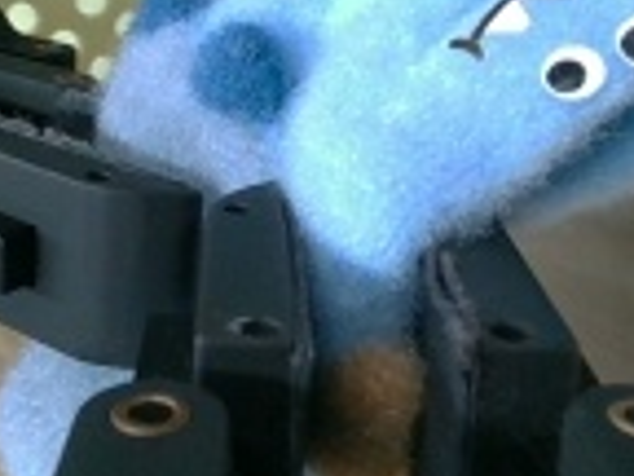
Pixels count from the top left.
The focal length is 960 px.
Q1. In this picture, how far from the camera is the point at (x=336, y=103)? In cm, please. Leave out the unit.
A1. 9.3

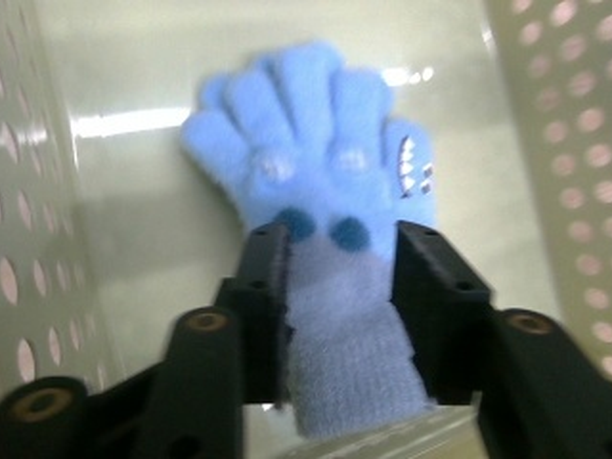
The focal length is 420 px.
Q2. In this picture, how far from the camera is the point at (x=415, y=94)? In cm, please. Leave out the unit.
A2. 18.7

